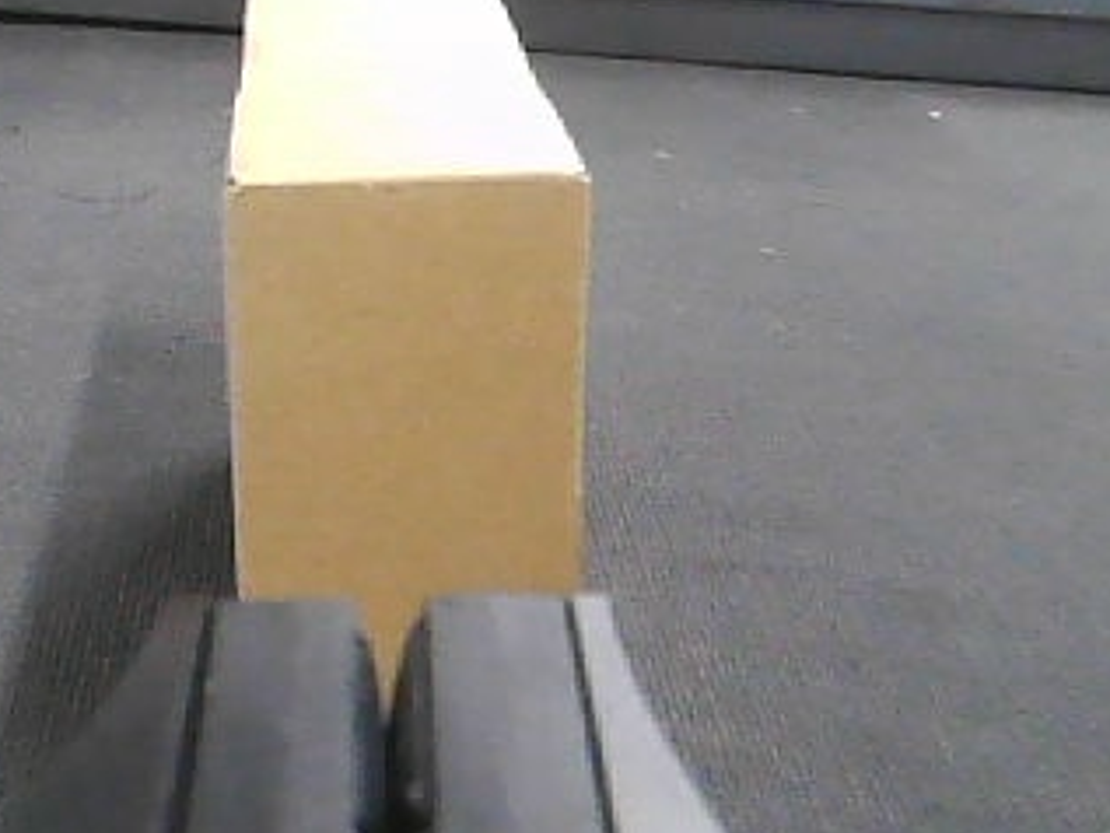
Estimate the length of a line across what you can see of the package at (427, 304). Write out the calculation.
Actual size ≈ 5.2 cm
Edge pixels: (229, 304), (586, 304)
Apparent size = 586 - 229 = 357 px
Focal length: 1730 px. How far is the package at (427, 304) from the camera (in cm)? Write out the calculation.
Depth = focal length * actual size / apparent size = 1730 * 5.2 / 357 = 25.2 cm
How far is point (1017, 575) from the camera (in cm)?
47.2
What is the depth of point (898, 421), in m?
0.556
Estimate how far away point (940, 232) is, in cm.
73.3
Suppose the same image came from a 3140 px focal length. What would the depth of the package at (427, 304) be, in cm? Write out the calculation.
Depth = focal length * actual size / apparent size = 3140 * 5.2 / 357 = 45.7 cm
